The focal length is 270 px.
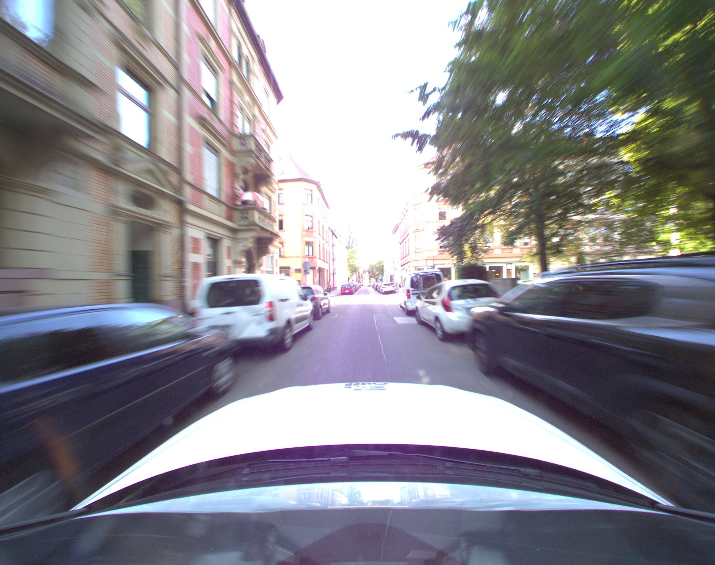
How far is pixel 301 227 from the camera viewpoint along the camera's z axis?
108 feet

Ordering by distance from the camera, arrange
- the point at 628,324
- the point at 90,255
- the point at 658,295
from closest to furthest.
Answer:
the point at 658,295 → the point at 628,324 → the point at 90,255

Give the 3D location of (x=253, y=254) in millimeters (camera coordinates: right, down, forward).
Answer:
(-6063, -1470, 14904)

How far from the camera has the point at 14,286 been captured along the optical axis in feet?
15.2

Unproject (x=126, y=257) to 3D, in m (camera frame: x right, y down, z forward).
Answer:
(-6.16, -0.60, 6.99)

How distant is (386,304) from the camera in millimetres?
17186

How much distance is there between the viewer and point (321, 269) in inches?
1482

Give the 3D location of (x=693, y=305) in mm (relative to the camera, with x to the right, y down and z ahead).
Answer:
(2189, 161, 1767)

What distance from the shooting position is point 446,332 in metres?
6.81

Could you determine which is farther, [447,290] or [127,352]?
[447,290]

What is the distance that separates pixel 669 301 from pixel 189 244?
11.3 meters

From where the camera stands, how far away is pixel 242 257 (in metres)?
13.3

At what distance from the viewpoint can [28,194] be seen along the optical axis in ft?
16.2

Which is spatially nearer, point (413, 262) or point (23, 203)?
point (23, 203)

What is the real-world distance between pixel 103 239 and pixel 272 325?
490 cm

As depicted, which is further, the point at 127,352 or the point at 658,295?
the point at 127,352

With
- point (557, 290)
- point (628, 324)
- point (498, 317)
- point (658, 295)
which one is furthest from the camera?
point (498, 317)

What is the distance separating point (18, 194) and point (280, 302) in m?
4.93

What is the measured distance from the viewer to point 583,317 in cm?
253

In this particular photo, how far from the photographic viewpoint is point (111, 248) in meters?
6.62

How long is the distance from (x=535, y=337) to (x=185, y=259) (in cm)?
1013

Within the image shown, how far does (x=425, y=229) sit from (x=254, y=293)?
28303 millimetres

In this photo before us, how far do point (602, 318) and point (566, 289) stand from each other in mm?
467
